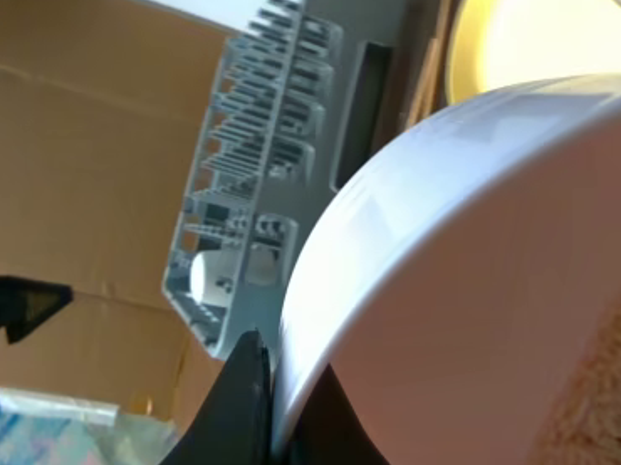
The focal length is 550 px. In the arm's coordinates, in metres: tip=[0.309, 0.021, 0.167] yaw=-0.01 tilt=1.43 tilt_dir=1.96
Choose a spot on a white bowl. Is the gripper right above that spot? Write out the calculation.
White bowl: pixel (474, 245)
Where the gripper would land: (605, 425)
Offset right in the picture ≈ 0.015 m, after correcting for the viewing angle (in raw pixels, the point is left of the landing spot)
Offset up in the picture ≈ 0.027 m
Picture right, in the arm's axes = (cos(yaw), sin(yaw)) = (cos(-0.01), sin(-0.01)) = (1.000, -0.010)
Picture up, in the arm's axes = (-sin(yaw), cos(yaw)) = (0.010, 1.000)
Move = offset right × picture right + offset up × picture up = 0.015 × (1.000, -0.010) + 0.027 × (0.010, 1.000) = (0.015, 0.027) m
Goal = tip + move = (0.309, 0.021) + (0.015, 0.027) = (0.324, 0.048) m
Distance to move = √(0.015² + 0.027²) = 0.031 m
Lined up (within 0.02 m)? 0.031 ≥ 0.02, so no
